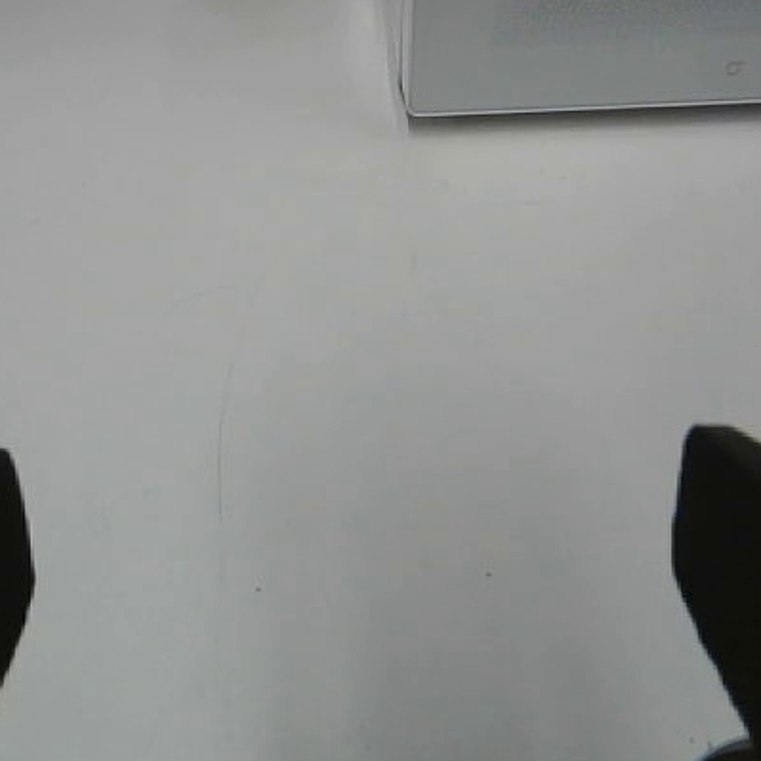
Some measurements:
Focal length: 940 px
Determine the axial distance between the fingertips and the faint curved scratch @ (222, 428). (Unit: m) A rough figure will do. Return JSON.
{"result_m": 0.26}
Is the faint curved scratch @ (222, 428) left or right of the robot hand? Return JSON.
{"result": "left"}
